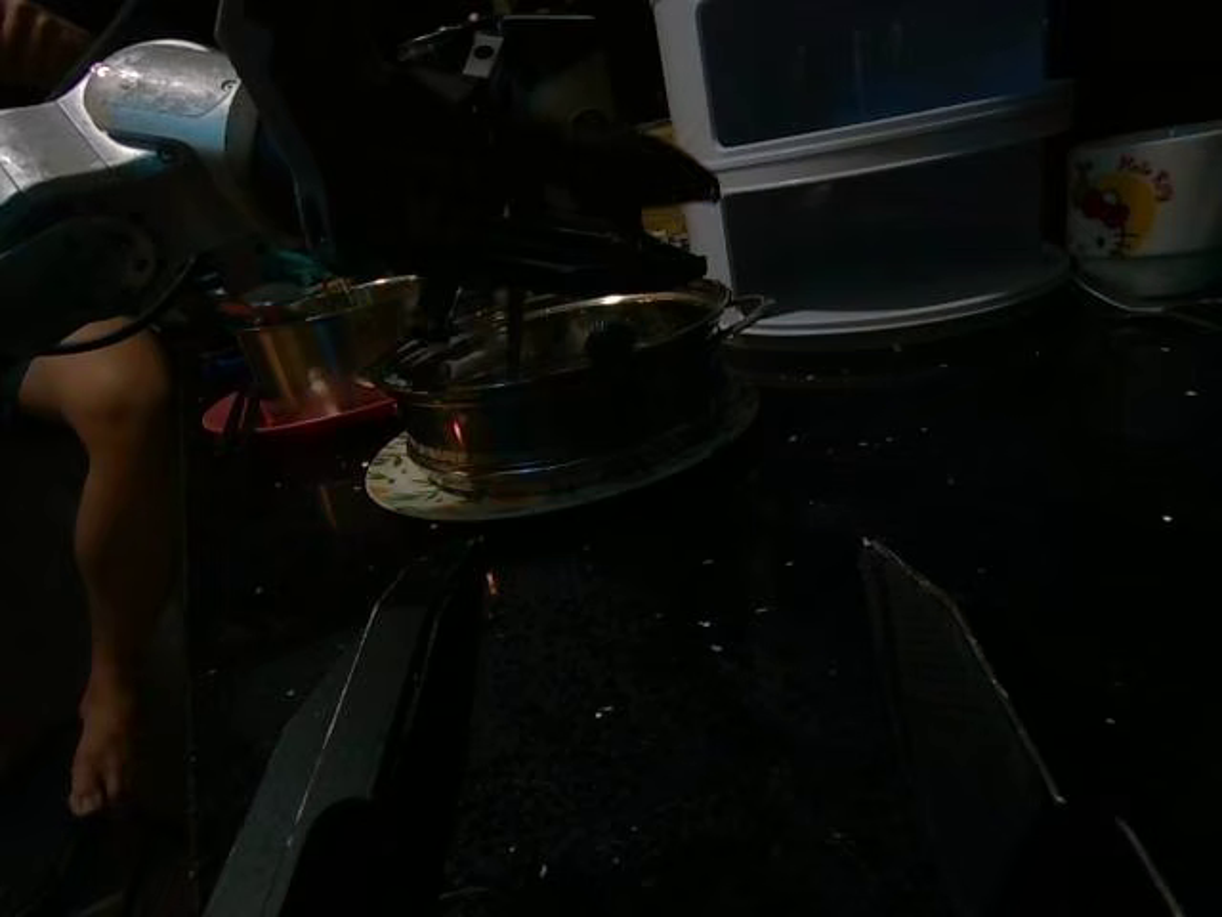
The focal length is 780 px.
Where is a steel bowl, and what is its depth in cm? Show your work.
Pixel: (308, 358)
Opposite edges: (321, 292), (360, 391)
Span in pixels = √((360 − 321)² + (391 − 292)²) = 106 px
Actual span ≈ 6.5 cm
Depth = focal length × actual span / span in pixels = 780 × 6.5 / 106 = 47.8 cm
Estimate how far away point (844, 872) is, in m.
0.142
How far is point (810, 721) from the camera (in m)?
0.180
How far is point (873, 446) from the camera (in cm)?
32.4
